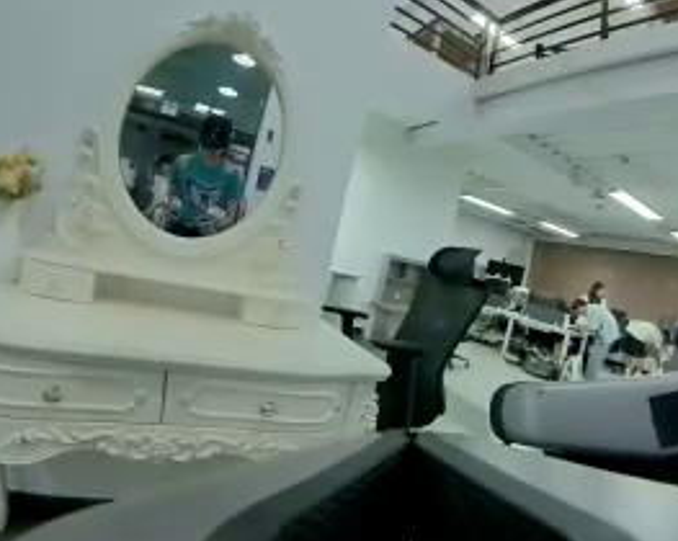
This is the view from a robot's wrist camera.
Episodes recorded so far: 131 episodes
**Question:** I need to know which is nearer the camera, the point at (168, 284) or the point at (658, 256).
**Answer:** point at (168, 284)

**Question:** Which one's nearer, the dressing table at pixel (132, 359) or the point at (498, 55)?
**Answer:** dressing table at pixel (132, 359)

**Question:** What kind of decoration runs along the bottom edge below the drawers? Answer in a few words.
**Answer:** Carved, scroll-like ornament

**Question:** What's the range from the camera to the point at (571, 122) in m?
**Answer:** 2.59

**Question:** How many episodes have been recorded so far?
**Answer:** 131 episodes

**Question:** Compute the depth of the point at (171, 462) in camera coordinates. [m]
**Answer:** 0.73

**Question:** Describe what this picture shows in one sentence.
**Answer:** A white dressing table with an oval mirror stands against a wall in a bright office, with a black office chair beside it and people at desks in the background.

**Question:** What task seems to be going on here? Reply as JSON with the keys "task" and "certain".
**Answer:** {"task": "unclear; the gripper is near a piece of furniture with a mirror but isn't clearly handling anything", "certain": false}

